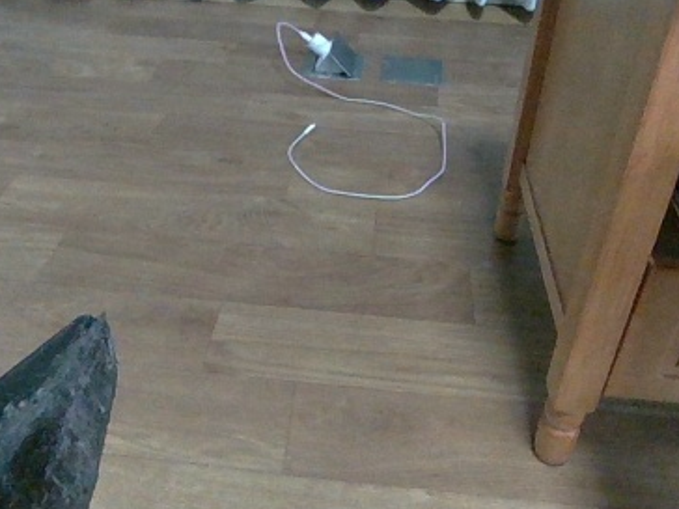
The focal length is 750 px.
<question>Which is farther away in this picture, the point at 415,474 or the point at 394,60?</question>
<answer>point at 394,60</answer>
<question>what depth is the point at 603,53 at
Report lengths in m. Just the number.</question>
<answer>0.589</answer>
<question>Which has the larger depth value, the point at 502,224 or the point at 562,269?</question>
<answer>point at 502,224</answer>
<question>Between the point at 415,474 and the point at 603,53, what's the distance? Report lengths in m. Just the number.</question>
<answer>0.420</answer>
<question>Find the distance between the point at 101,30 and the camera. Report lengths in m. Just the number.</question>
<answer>1.564</answer>
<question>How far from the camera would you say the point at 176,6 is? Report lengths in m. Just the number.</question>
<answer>1.692</answer>
